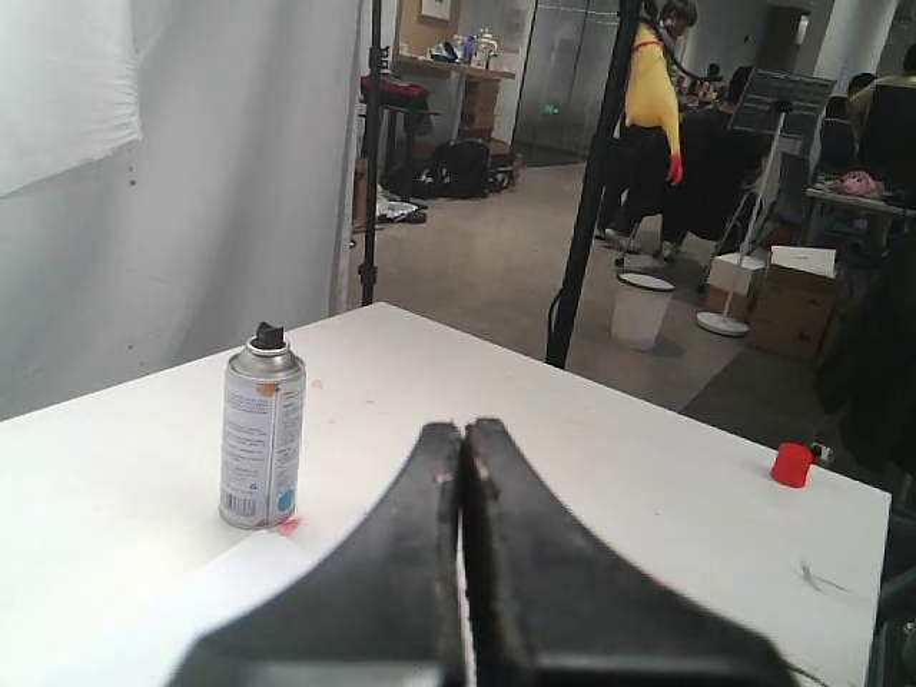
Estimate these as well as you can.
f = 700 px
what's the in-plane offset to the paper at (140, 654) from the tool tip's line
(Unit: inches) Adjust 7.6 inches to the left and 10.9 inches down.
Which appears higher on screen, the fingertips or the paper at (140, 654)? In the 2D image, the fingertips appear higher than the paper at (140, 654).
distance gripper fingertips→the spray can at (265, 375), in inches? 17.0 inches, roughly.
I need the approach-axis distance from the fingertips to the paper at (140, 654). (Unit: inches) Roughly 9.1 inches ahead of the tips.
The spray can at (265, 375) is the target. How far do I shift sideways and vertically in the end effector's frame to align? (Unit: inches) To line the gripper up with the spray can at (265, 375) in its own frame, it should move 5.6 inches to the left and 6.2 inches down.
